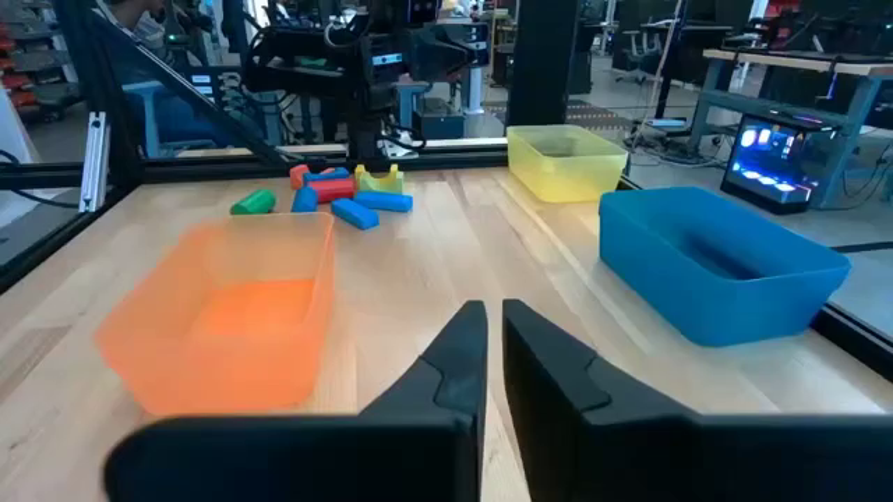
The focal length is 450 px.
In the left-right direction, how far is the orange bin @ 223,314 from the fingers? left by 8.1 in
Is the orange bin @ 223,314 still farther away than 7 in along the line the tool tip is pointing? (yes/no) yes
